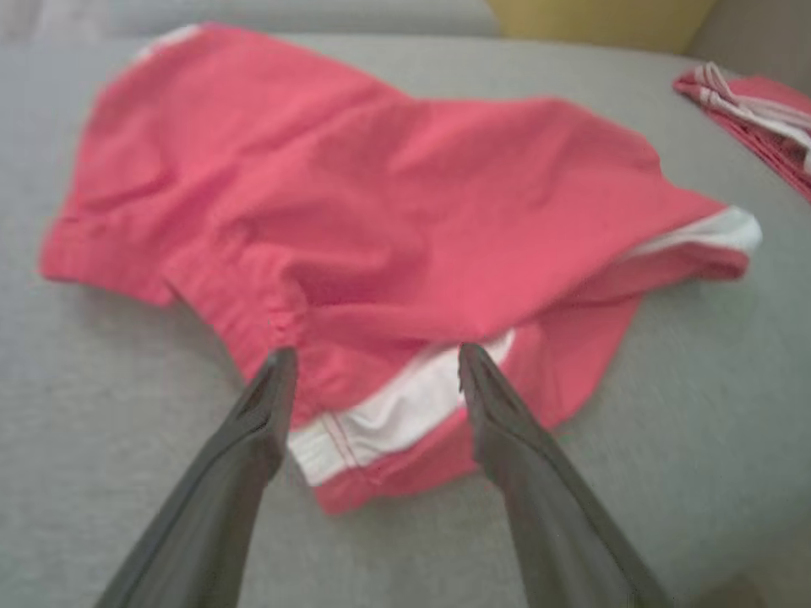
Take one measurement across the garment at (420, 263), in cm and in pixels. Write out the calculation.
True span ≈ 27.6 cm
Edge pixels: (159, 45), (584, 401)
Apparent span = √((584 - 159)² + (401 - 45)²) = 554 px
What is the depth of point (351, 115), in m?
0.189
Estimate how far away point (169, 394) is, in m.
0.161
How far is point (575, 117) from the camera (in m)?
0.222
